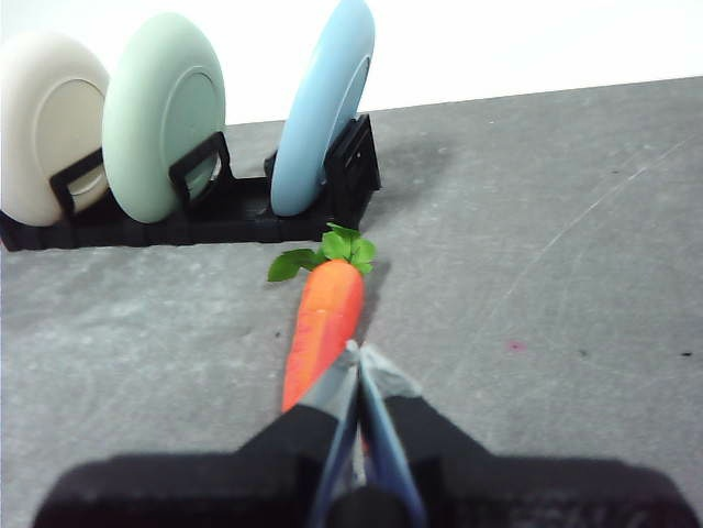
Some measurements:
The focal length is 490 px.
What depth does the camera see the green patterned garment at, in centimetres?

I don't see a green patterned garment.

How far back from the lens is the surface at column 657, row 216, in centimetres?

roughly 38.6 centimeters

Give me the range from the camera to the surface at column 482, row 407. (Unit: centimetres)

roughly 26.5 centimeters

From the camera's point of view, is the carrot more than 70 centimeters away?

no

